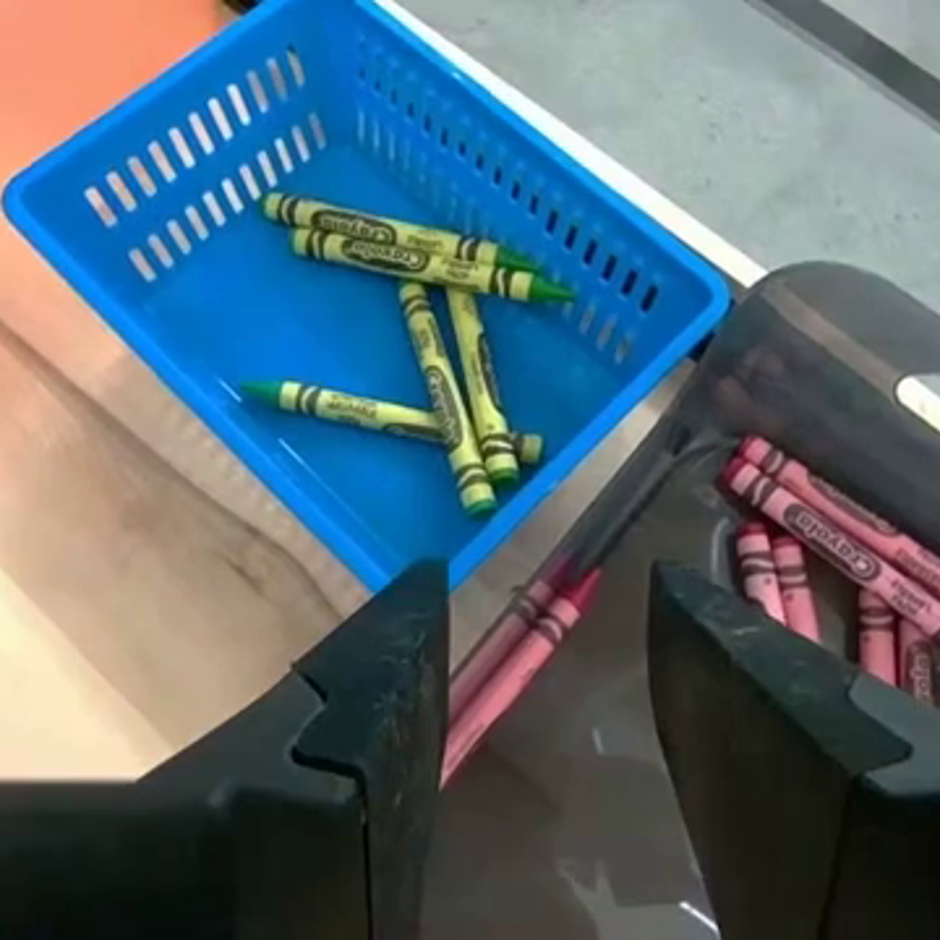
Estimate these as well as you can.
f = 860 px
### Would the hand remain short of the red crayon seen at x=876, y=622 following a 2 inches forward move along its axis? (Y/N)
Y

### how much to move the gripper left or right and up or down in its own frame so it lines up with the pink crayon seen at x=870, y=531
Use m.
right: 0.094 meters / down: 0.043 meters

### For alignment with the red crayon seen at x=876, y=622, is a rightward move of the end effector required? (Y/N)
Y

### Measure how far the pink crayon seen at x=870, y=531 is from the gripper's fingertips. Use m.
0.154 meters

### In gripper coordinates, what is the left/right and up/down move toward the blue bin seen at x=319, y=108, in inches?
left: 2.5 inches / up: 2.6 inches

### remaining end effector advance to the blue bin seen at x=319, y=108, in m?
0.192 meters

